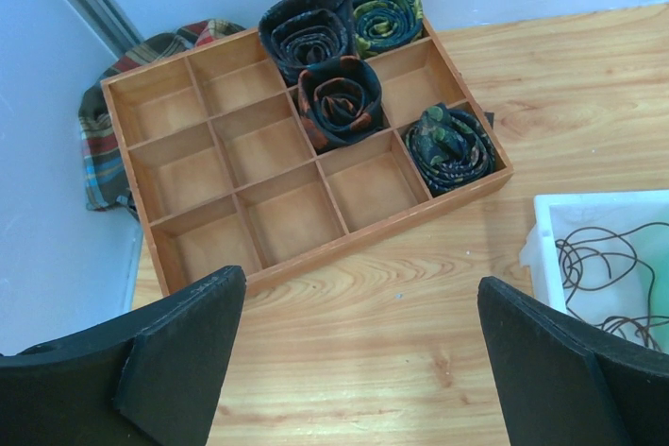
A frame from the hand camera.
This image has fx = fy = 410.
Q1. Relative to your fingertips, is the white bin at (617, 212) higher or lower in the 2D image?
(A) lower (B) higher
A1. B

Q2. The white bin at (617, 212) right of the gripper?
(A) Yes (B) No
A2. A

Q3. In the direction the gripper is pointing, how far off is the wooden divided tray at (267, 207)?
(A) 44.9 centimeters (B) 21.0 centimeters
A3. B

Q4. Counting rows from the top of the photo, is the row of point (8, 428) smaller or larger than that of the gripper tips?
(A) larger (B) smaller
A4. A

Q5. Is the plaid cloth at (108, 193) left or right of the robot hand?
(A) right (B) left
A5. B

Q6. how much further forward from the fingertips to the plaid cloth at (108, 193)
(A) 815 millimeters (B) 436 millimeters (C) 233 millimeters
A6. C

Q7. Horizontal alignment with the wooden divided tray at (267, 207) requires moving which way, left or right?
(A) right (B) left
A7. B

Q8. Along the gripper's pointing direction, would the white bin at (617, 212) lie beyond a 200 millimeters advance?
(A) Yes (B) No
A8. B

